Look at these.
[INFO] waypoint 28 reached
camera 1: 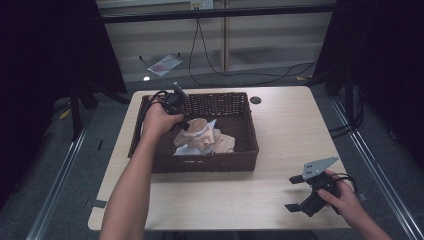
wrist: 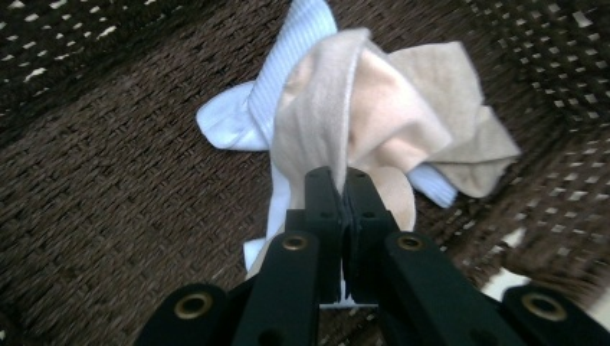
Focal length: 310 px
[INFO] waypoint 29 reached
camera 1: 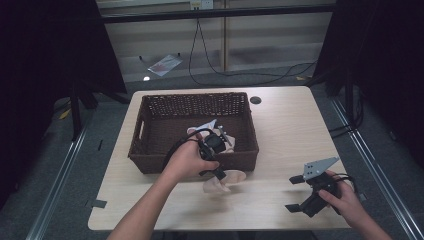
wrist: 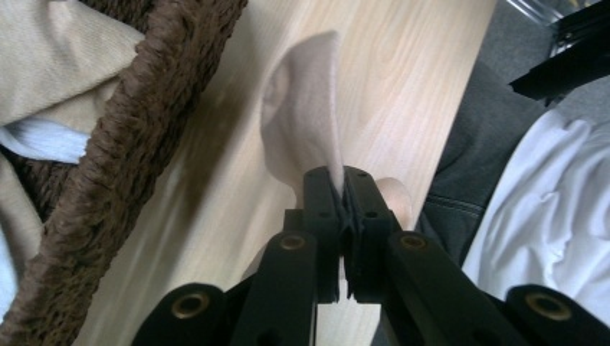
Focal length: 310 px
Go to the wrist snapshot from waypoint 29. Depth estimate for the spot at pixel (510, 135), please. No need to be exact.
The distance between the lens and the spot at pixel (510, 135) is 33cm.
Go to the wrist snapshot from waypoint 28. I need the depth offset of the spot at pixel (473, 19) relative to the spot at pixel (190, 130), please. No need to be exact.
Along the viewing axis, the spot at pixel (473, 19) lies beyond the spot at pixel (190, 130) by 4cm.
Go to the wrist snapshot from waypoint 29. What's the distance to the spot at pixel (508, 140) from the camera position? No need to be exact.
The depth at the spot at pixel (508, 140) is 33cm.
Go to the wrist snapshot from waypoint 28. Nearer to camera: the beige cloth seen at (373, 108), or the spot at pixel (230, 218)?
Of the two, the beige cloth seen at (373, 108) and the spot at pixel (230, 218), the one nearest the camera is the beige cloth seen at (373, 108).
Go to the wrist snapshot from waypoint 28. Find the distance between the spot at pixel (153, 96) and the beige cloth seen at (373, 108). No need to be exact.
Going straight from the spot at pixel (153, 96) to the beige cloth seen at (373, 108) covers 14cm.
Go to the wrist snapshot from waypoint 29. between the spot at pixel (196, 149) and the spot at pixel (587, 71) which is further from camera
Comparing the spot at pixel (587, 71) and the spot at pixel (196, 149), the more distant object is the spot at pixel (587, 71).
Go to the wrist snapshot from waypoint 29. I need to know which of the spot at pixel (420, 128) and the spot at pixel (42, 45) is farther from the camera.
Out of the spot at pixel (420, 128) and the spot at pixel (42, 45), the one further from the camera is the spot at pixel (420, 128).
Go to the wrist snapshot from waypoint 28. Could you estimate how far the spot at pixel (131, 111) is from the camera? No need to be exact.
The spot at pixel (131, 111) is at a depth of 20cm.
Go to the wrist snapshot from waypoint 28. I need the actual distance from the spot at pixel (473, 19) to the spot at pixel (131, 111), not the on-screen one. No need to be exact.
The 3D distance between the spot at pixel (473, 19) and the spot at pixel (131, 111) comes to 27cm.
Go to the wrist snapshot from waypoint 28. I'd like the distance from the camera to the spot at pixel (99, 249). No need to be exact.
Looking through the camera, the spot at pixel (99, 249) is about 19cm away.
